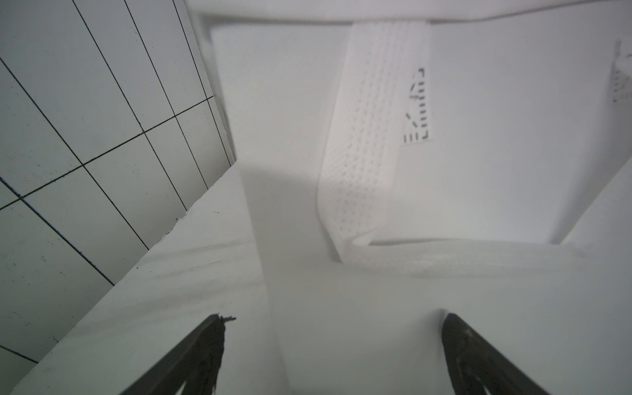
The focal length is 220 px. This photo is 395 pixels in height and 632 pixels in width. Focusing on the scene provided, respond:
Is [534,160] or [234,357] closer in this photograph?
[534,160]

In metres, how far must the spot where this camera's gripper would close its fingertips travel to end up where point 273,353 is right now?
0.12

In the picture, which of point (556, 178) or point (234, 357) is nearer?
point (556, 178)

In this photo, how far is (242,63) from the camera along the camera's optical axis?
0.06 meters

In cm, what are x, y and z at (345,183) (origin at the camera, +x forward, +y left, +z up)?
(6.9, -0.6, 0.4)

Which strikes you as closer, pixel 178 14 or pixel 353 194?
pixel 353 194

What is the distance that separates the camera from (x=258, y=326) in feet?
0.64

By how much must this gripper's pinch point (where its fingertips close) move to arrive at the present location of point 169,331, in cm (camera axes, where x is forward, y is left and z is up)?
(9.8, 13.8, -5.8)

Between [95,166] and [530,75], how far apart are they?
38.2 centimetres

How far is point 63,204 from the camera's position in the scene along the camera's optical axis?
0.23m

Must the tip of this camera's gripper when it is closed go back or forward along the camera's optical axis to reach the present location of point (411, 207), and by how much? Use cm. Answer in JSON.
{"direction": "back", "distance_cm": 1.8}

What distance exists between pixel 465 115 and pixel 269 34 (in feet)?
0.19

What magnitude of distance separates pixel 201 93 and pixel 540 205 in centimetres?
48.1

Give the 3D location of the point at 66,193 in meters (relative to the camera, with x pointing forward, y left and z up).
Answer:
(0.235, 0.276, 0.005)

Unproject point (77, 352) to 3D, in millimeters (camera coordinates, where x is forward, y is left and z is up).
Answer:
(185, 208, -120)

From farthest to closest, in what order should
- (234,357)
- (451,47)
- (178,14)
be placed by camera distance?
(178,14), (234,357), (451,47)

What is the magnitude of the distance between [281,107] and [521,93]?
0.07 m

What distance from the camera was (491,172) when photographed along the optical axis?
0.07m

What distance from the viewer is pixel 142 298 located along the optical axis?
21.8cm

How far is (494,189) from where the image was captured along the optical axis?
7.7 cm

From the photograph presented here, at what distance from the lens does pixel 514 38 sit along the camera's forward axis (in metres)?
0.06

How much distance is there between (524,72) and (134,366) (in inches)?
11.21

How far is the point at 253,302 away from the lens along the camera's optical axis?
0.21 meters

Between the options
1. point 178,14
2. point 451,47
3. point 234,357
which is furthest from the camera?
point 178,14

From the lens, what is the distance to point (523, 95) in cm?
6.5

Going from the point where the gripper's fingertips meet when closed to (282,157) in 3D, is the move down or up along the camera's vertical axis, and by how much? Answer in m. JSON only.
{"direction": "up", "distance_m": 0.062}

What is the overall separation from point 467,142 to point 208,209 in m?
0.33
